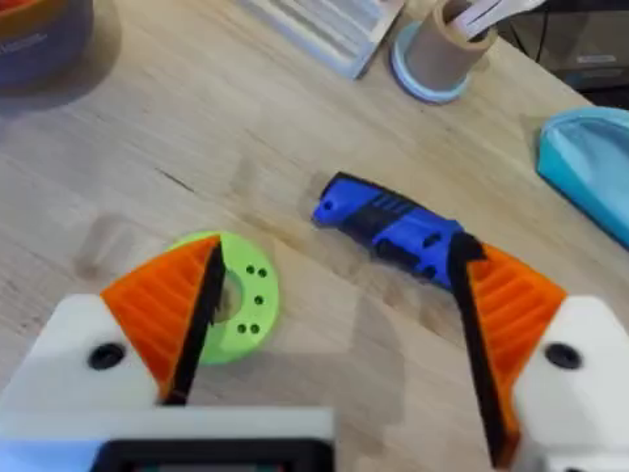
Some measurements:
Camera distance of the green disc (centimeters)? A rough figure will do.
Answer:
Approximately 33 cm
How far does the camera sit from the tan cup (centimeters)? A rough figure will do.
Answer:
Approximately 39 cm
